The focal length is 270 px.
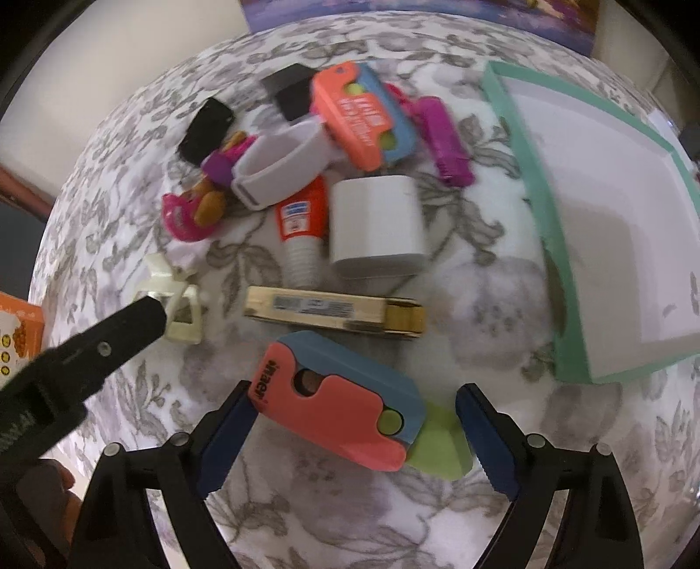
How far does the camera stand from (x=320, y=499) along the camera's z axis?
0.11m

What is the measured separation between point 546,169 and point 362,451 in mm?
197

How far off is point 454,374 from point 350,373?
5.2cm

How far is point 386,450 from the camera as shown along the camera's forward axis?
0.09m

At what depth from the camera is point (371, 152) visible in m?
0.12

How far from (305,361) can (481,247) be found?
4.08 inches

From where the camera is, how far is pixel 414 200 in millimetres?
111

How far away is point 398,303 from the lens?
0.356ft

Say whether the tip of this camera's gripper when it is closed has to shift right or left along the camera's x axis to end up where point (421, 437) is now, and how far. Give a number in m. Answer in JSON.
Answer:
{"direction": "right", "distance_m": 0.026}

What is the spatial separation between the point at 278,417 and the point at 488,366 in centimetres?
9.8

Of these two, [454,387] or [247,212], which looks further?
[247,212]

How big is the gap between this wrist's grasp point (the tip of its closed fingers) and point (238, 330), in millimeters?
70

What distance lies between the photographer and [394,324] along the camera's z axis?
0.355 ft

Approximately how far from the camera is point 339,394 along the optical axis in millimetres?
98

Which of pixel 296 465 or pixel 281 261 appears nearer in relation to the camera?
pixel 296 465

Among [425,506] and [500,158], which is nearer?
[425,506]

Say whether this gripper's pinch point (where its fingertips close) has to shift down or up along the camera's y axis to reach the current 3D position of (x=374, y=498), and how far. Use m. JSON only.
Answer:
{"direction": "down", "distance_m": 0.059}

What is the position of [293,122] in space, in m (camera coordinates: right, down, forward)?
(-0.046, -0.140, 0.164)

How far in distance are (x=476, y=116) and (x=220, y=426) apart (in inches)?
9.29

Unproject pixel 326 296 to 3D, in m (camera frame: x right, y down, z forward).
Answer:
(-0.012, -0.005, 0.113)

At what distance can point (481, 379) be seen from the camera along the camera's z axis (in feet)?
0.38

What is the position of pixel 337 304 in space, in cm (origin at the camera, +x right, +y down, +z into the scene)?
(-0.7, -0.2, 11.2)

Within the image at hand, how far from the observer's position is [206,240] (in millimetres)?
152

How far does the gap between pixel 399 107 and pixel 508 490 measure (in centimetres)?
17.8

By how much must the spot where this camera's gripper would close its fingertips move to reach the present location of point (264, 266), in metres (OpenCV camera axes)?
(-0.051, -0.060, 0.013)
